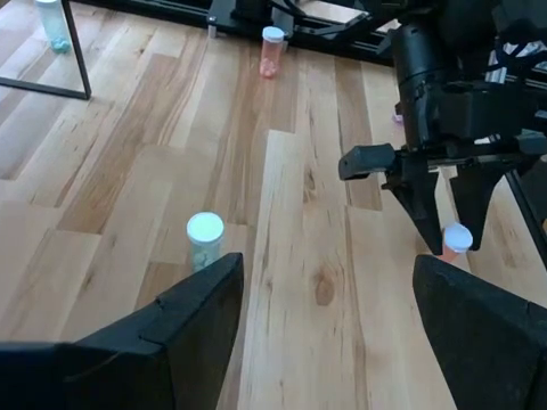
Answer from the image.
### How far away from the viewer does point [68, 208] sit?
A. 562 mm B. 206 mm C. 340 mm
C.

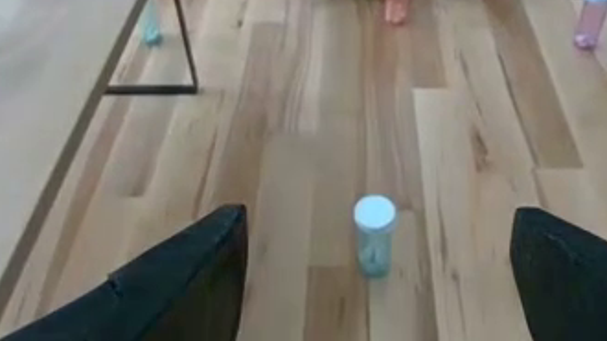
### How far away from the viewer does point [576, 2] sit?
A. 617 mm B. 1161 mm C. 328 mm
A.

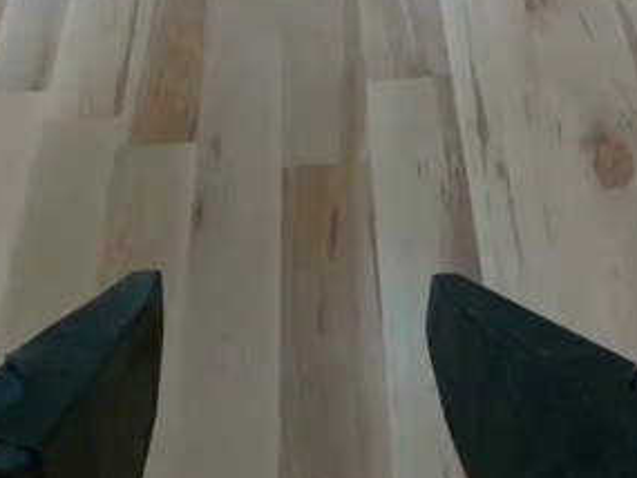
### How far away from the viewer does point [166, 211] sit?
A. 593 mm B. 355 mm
B.

